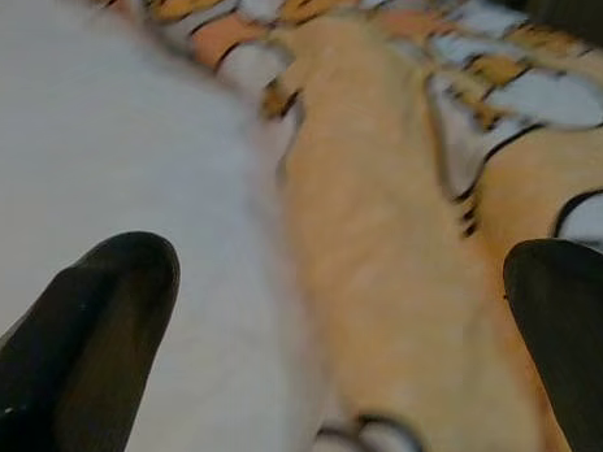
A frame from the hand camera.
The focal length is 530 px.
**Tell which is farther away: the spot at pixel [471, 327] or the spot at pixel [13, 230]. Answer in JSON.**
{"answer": "spot at pixel [13, 230]"}

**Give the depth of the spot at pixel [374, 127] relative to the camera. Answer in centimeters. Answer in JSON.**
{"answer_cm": 38.2}

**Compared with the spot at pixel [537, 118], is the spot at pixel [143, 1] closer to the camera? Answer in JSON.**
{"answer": false}

